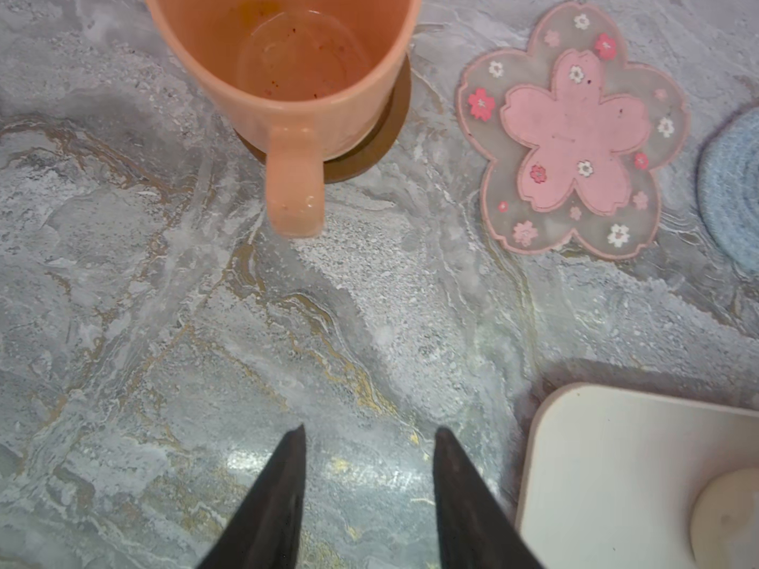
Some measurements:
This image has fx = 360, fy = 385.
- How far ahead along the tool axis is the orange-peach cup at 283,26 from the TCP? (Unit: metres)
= 0.166
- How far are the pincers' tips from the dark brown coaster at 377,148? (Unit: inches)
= 6.1
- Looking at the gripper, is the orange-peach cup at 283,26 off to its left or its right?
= left
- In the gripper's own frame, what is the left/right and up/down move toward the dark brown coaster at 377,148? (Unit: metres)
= 0.007 right, then 0.038 up
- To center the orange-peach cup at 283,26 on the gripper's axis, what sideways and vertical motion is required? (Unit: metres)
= 0.045 left, then 0.097 up
